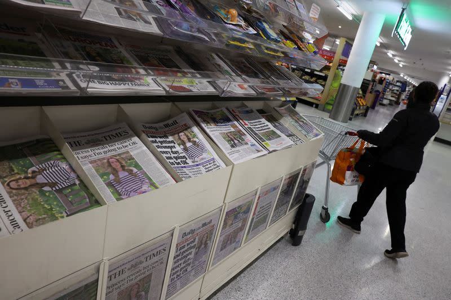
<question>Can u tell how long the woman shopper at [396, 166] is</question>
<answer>1.49 meters.</answer>
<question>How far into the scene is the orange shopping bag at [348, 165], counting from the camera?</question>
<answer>3.28 meters.</answer>
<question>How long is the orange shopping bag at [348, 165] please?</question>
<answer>0.44 meters.</answer>
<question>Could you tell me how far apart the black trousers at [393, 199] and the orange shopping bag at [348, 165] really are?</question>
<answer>0.48 meters.</answer>
